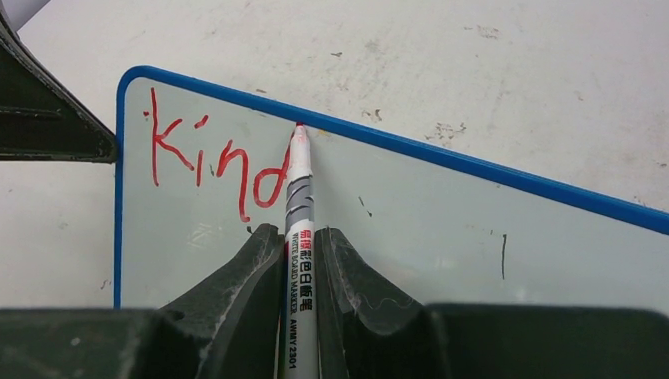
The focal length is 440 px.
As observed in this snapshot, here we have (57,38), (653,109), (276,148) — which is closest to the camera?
(276,148)

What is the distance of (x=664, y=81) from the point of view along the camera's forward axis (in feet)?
1.334

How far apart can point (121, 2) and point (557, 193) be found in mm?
610

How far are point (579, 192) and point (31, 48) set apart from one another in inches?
25.31

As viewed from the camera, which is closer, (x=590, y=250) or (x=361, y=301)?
(x=361, y=301)

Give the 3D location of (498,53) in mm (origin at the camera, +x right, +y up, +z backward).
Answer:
(165, 138, -446)

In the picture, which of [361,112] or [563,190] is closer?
[563,190]

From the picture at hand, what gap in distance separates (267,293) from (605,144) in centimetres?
38.1

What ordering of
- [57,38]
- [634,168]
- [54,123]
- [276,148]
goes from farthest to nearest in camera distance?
[57,38]
[634,168]
[54,123]
[276,148]

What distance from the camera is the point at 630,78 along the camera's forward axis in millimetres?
413

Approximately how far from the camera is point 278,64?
0.472 m

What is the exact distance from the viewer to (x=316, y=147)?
0.630 feet

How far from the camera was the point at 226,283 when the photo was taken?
0.089 meters

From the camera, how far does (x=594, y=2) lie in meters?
0.470

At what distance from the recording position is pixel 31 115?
0.705 feet

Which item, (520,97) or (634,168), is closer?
(634,168)

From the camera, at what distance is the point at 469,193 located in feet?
0.553

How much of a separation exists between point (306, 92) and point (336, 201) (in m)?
0.274

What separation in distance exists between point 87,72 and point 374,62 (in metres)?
0.343

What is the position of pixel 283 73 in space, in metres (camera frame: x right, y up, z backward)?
(-0.055, 0.125, -0.463)

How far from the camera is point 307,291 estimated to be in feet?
0.393

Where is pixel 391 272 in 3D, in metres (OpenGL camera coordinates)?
(0.024, -0.036, -0.191)
